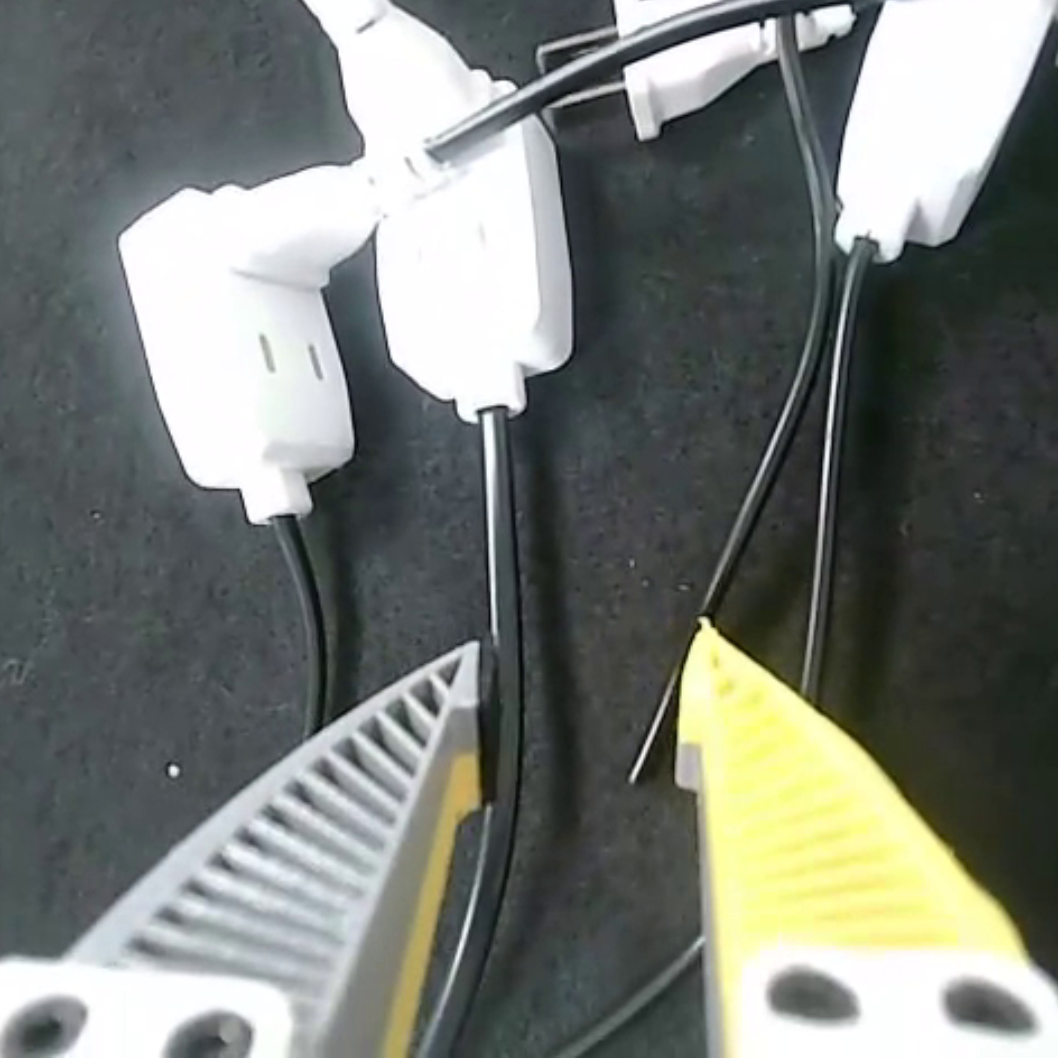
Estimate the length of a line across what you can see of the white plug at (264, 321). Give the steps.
Actual size ~ 5.6 cm
Edge pixels: (243, 189), (295, 514)
Apparent size = sqrt((295 - 243)**2 + (514 - 189)**2) = 329 px
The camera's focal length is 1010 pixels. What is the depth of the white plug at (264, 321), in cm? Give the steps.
Depth = focal length * actual size / apparent size = 1010 * 5.6 / 329 = 17.2 cm
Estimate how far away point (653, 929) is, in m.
0.150
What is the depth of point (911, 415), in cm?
15.3
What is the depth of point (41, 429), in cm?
22.8
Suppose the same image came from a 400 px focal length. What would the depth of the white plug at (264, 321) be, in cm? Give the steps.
Depth = focal length * actual size / apparent size = 400 * 5.6 / 329 = 6.8 cm
